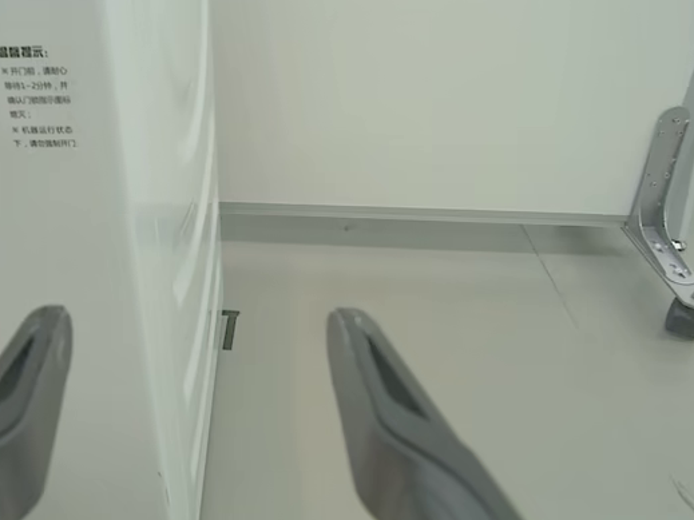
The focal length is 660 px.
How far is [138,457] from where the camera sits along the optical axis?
37.0 centimetres

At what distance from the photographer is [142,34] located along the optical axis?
29.0 cm

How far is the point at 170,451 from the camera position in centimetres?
40.0

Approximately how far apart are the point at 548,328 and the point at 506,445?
8.42 inches

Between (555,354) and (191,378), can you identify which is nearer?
(191,378)

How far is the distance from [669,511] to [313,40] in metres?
0.594

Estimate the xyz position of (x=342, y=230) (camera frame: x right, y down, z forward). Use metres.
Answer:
(-0.008, -0.045, 1.022)

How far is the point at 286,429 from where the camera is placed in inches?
26.76

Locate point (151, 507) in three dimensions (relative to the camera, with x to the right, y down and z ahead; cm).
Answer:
(-11.9, 15.5, 39.6)

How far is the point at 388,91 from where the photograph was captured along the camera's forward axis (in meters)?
0.847

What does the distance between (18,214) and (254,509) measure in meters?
0.410

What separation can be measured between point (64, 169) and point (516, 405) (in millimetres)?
603

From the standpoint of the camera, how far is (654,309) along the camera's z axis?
3.049 ft

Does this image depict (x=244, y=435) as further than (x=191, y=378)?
Yes

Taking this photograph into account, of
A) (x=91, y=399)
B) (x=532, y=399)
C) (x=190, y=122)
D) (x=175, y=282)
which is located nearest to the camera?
(x=91, y=399)

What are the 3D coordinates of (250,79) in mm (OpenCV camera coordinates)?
(-118, -226, 822)

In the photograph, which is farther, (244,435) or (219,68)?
(219,68)

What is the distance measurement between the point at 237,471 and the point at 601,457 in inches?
13.70

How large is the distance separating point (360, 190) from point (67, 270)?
65.7 cm

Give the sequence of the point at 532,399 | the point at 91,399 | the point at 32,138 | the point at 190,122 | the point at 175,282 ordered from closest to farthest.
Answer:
the point at 32,138 < the point at 91,399 < the point at 175,282 < the point at 190,122 < the point at 532,399

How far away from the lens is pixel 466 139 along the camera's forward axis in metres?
0.893

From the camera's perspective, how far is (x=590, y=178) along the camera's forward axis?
939mm

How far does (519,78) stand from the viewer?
2.792 feet
